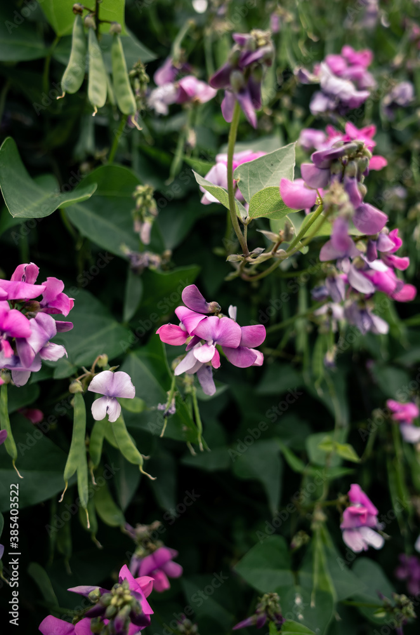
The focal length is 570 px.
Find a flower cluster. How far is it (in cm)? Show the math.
Pixel: (365, 218)
Endpoints: (329, 130), (375, 332)
Apparent span = √((375 − 329)² + (332 − 130)²) = 207 px
Physical span ≈ 11.0 cm
Depth = focal length × physical span ÷ apparent span = 570 × 11.0 ÷ 207 = 30.3 cm
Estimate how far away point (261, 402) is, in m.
0.547
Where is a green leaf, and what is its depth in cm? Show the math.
Pixel: (108, 209)
Endpoints: (107, 249), (108, 165)
Apparent span = √((108 − 107)² + (249 − 165)²) = 84 px
Physical span ≈ 6.5 cm
Depth = focal length × physical span ÷ apparent span = 570 × 6.5 ÷ 84 = 44.1 cm
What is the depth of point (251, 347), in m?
0.323
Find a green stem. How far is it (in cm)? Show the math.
Pixel: (230, 179)
Endpoints: (235, 101), (244, 255)
Apparent span = √((244 − 235)² + (255 − 101)²) = 154 px
Physical span ≈ 8.0 cm
Depth = focal length × physical span ÷ apparent span = 570 × 8.0 ÷ 154 = 29.6 cm
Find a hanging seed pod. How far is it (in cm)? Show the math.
Pixel: (96, 74)
Endpoints: (92, 28), (95, 114)
Apparent span = √((95 − 92)² + (114 − 28)²) = 86 px
Physical span ≈ 5.7 cm
Depth = focal length × physical span ÷ apparent span = 570 × 5.7 ÷ 86 = 37.8 cm
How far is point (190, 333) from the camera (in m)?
0.312
